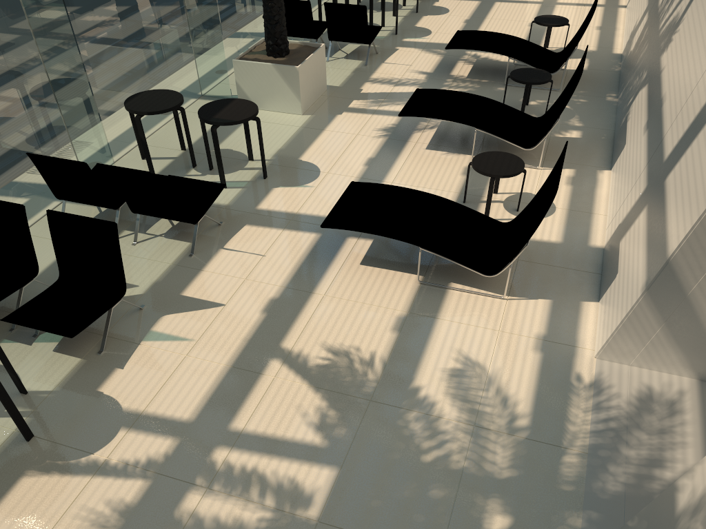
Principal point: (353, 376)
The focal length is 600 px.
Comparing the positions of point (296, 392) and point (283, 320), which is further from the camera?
point (283, 320)

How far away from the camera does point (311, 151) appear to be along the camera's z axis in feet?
25.5

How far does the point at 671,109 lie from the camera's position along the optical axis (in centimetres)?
566

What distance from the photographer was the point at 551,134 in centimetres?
800

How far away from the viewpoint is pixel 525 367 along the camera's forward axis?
495 cm

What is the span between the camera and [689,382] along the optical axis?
4800mm

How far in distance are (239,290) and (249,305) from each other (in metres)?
0.26

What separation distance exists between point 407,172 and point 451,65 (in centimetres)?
379

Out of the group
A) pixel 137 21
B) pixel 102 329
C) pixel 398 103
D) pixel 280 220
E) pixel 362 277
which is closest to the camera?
pixel 102 329

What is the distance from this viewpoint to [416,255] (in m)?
6.09

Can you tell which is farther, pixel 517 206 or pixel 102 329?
pixel 517 206

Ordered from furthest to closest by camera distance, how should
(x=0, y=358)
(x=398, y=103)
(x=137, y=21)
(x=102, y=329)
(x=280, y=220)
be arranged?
(x=398, y=103) > (x=137, y=21) > (x=280, y=220) > (x=102, y=329) > (x=0, y=358)

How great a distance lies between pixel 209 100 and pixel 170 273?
4.38 m

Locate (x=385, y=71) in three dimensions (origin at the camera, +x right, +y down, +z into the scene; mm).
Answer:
(519, -4940, 9727)

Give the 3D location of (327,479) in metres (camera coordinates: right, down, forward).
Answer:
(-0.18, 0.72, 4.20)

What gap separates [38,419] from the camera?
15.2 ft

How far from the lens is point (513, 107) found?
863 cm

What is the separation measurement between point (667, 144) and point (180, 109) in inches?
204

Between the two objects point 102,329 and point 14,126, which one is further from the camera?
point 14,126

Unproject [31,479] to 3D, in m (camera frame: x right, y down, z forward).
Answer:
(-2.26, 0.73, 4.23)

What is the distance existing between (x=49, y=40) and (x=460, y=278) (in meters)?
4.77

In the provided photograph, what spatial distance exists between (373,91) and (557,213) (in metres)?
4.06

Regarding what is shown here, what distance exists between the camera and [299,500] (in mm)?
4086
